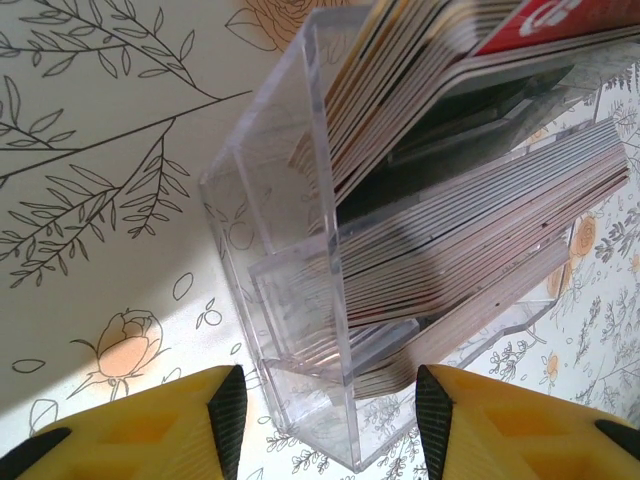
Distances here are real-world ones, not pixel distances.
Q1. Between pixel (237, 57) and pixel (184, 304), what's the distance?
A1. Approx. 0.072 m

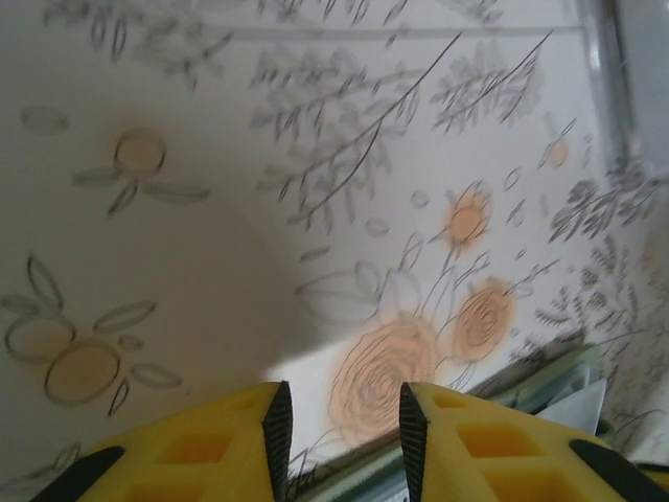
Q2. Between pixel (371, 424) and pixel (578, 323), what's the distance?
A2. Approx. 0.110 m

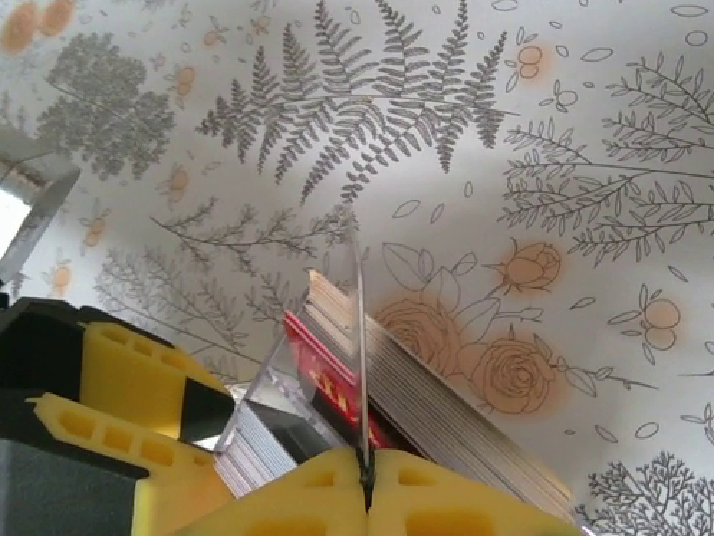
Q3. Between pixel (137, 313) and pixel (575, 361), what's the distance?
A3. Approx. 0.210 m

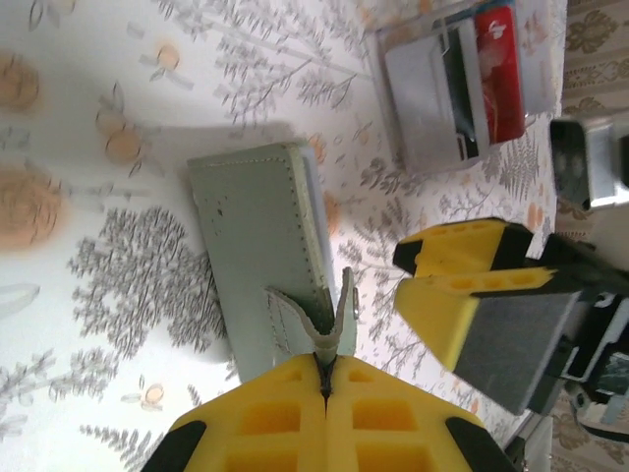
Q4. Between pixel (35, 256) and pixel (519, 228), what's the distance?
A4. Approx. 0.228 m

